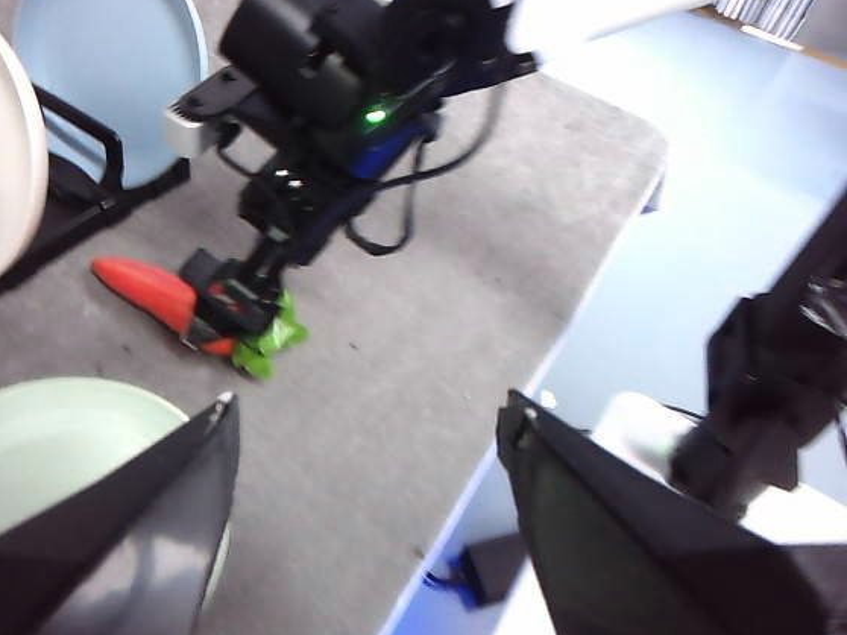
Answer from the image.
Nudging the carrot seen at (151, 293) sideways with fingers on its right side in the camera's view: away from the gripper or toward the gripper? Answer in JSON.
Answer: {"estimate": "away from the gripper"}
Measuring x from the photo's centre, increasing to the right, is the green plate seen at (11, 473)'s horizontal error negative or positive? Answer in JSON.
Answer: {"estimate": "negative"}
Which way should the camera turn, right or left, for the carrot seen at (151, 293) to still be visible after whatever is at the centre of the current view has left the frame? Answer in JSON.
Answer: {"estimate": "left"}
